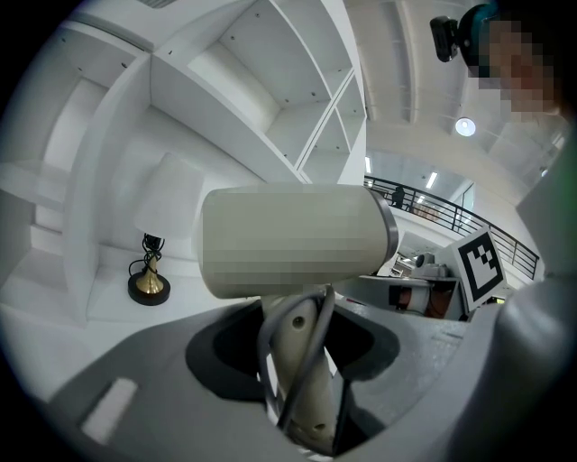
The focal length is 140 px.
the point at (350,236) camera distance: 8.3 centimeters
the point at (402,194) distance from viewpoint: 335.5 centimeters
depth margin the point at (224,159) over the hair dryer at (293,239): 33.8 centimeters
